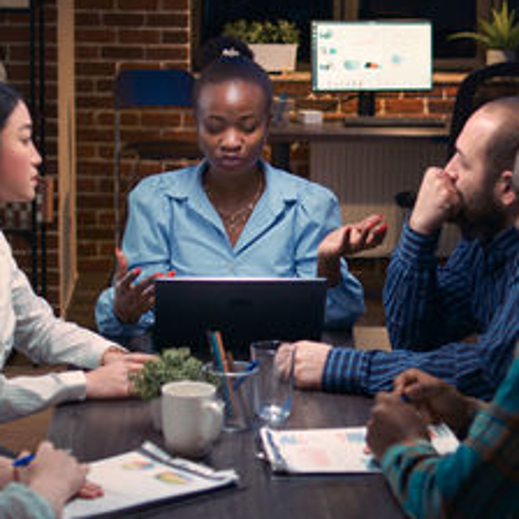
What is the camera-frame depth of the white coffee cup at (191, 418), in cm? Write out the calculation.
Opposite edges: (191, 380), (191, 457)
True size parallel to the image plane ~ 11.0 cm
Size in the image = 457 - 380 = 77 px
Focal length ~ 1380 px
Distance from the camera = focal length * true size / size in the image = 1380 * 11.0 / 77 = 197.1 cm
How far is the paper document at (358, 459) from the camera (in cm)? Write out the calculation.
Opposite edges: (261, 452), (455, 448)
True size parallel to the image plane ~ 28.3 cm
Size in the image = sqrt((455 - 261)**2 + (452 - 448)**2) = 194 px
Distance from the camera = focal length * true size / size in the image = 1380 * 28.3 / 194 = 201.3 cm
